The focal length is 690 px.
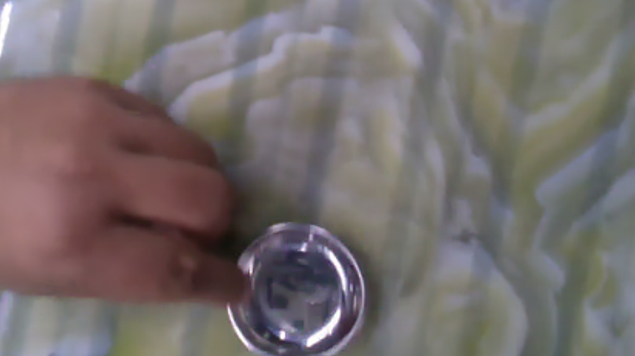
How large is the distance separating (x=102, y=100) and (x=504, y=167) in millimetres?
168

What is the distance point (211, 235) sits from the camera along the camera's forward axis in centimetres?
26.4

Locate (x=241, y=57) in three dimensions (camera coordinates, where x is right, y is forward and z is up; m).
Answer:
(-0.034, 0.306, 0.053)

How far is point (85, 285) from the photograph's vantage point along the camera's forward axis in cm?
23.6

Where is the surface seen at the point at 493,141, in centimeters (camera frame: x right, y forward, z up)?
(7.7, 30.1, 1.6)

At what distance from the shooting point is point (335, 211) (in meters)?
0.307

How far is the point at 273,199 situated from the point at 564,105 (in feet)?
0.436

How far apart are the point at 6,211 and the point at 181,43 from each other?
113 mm

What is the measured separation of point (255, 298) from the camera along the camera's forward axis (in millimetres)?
290

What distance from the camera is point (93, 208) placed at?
0.230 meters

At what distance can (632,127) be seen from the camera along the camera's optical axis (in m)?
0.298

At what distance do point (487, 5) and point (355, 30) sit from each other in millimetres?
58

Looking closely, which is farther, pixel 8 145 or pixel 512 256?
pixel 512 256

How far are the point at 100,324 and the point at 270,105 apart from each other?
4.92 inches

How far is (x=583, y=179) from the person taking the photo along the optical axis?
30.0 centimetres

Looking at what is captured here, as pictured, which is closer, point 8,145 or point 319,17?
point 8,145

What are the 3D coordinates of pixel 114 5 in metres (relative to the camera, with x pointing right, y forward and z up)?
(-0.089, 0.309, 0.076)

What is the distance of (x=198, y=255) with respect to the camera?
0.832ft

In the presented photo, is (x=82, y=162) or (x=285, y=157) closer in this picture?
(x=82, y=162)

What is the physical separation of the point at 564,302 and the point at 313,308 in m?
0.110

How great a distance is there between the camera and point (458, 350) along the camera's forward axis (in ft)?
1.006
